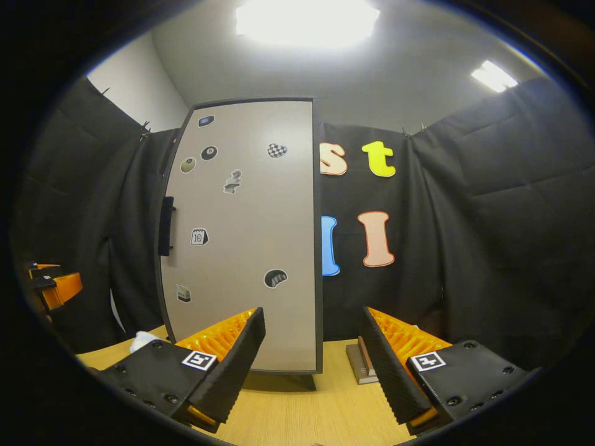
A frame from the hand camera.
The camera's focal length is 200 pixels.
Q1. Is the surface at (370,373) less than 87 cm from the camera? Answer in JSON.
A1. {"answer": true}

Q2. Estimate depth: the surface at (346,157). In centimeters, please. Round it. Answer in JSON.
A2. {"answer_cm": 103}

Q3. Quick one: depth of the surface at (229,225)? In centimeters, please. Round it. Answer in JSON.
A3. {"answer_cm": 40}

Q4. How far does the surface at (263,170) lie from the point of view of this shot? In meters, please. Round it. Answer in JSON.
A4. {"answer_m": 0.42}

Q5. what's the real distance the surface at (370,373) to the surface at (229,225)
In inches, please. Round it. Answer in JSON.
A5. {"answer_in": 24}

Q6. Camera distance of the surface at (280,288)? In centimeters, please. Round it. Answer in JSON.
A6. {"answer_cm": 38}

